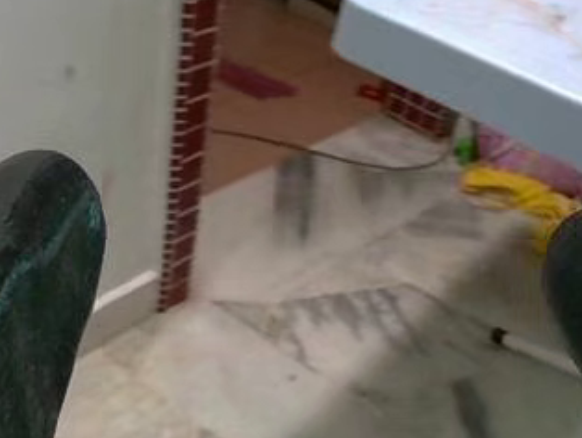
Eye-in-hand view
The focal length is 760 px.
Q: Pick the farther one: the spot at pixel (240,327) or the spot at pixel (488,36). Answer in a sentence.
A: Of the two, the spot at pixel (240,327) and the spot at pixel (488,36), the farther is the spot at pixel (240,327).
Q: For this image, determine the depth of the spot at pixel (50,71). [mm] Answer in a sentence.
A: In camera coordinates, the spot at pixel (50,71) has a depth of 884mm.
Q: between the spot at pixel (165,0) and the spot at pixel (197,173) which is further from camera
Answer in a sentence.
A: Comparing the spot at pixel (165,0) with the spot at pixel (197,173), the object at greater depth is the spot at pixel (197,173).
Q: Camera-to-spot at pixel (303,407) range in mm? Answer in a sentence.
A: The spot at pixel (303,407) has a depth from the camera of 1168mm.
